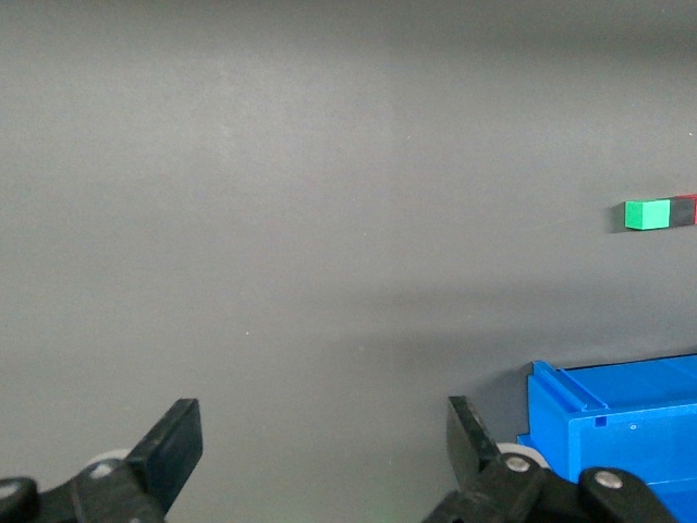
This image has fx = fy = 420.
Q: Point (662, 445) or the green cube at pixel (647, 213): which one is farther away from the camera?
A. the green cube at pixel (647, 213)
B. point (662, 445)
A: B
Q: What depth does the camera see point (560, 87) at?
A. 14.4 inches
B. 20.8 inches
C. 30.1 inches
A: B
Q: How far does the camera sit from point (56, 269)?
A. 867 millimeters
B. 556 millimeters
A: B
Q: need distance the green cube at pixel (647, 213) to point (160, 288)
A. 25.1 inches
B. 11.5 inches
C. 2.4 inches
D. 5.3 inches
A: A
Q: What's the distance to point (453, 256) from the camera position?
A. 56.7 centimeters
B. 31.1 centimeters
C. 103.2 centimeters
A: A
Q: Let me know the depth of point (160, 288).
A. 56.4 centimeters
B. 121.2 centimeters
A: A
